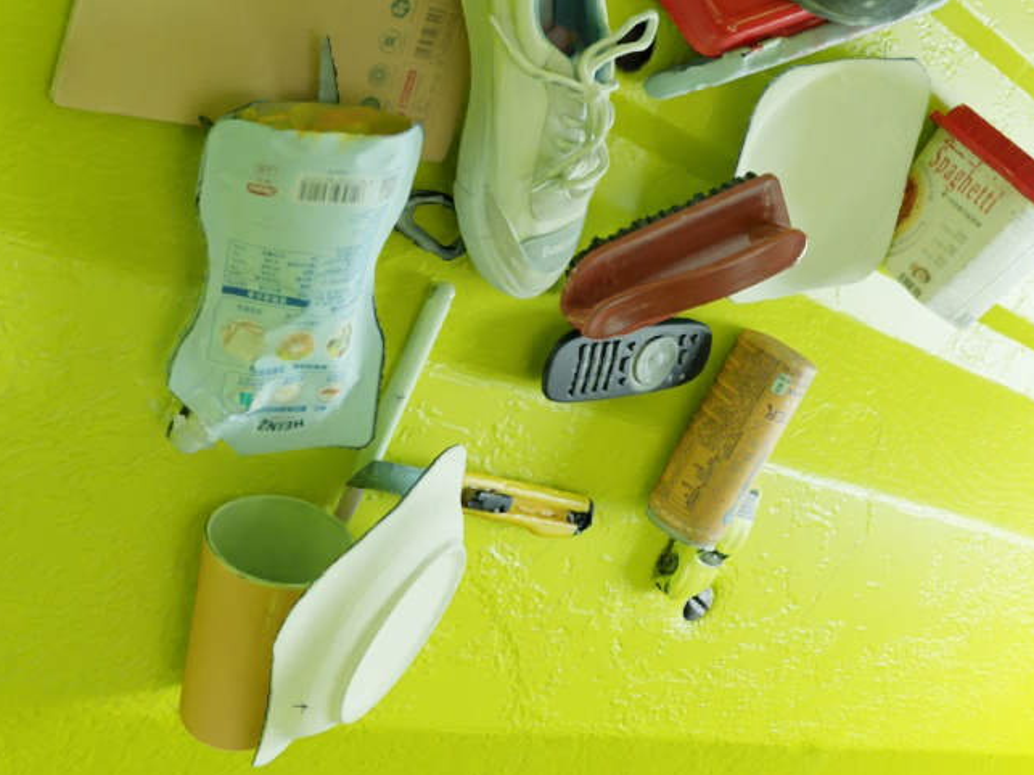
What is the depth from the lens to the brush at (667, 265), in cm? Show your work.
Edges: (560, 312), (788, 212)
Actual span across the view: about 14.4 cm
Span in pixels = sqrt((788 - 560)^2 + (312 - 212)^2) = 249 px
Focal length: about 1480 px
Depth = focal length * actual span / span in pixels = 1480 * 14.4 / 249 = 85.6 cm
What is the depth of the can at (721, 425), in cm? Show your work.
Edges: (782, 343), (671, 538)
Actual span across the view: about 15.2 cm
Span in pixels = sqrt((782 - 671)^2 + (538 - 343)^2) = 224 px
Depth = focal length * actual span / span in pixels = 1480 * 15.2 / 224 = 100.4 cm
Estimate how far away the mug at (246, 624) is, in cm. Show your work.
Edges: (301, 499), (191, 736)
Actual span across the view: about 13.9 cm
Span in pixels = sqrt((301 - 191)^2 + (736 - 499)^2) = 261 px
Depth = focal length * actual span / span in pixels = 1480 * 13.9 / 261 = 78.8 cm
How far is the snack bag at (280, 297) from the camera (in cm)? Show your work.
Edges: (318, 102), (264, 452)
Actual span across the view: about 17.2 cm
Span in pixels = sqrt((318 - 264)^2 + (452 - 102)^2) = 354 px
Depth = focal length * actual span / span in pixels = 1480 * 17.2 / 354 = 71.9 cm
